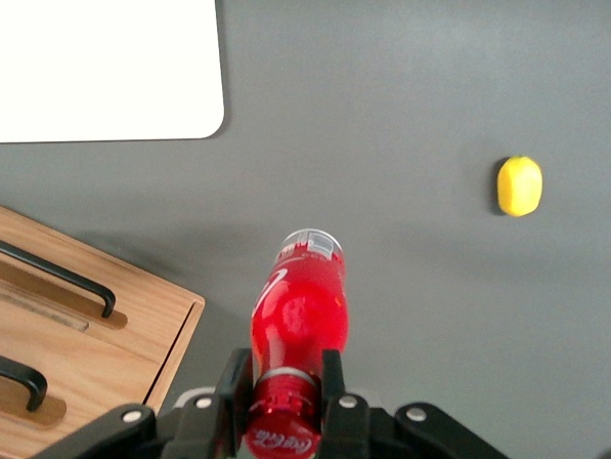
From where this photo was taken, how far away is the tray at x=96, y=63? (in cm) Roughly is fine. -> 48 cm
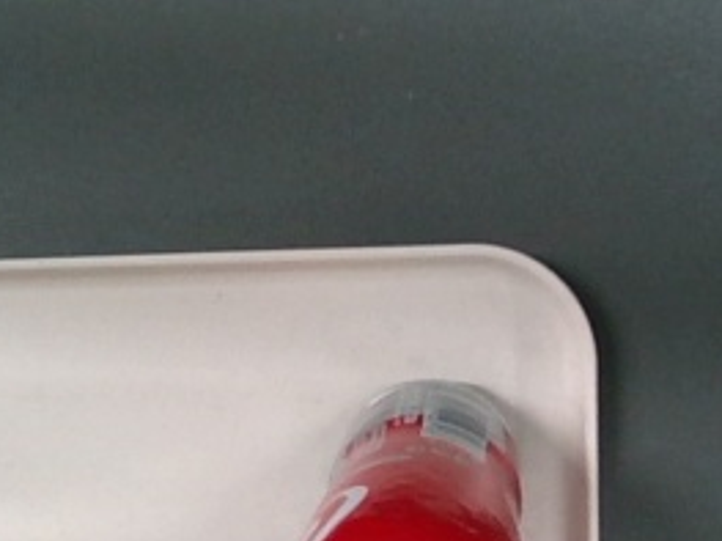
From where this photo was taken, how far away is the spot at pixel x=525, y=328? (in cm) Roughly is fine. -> 31 cm
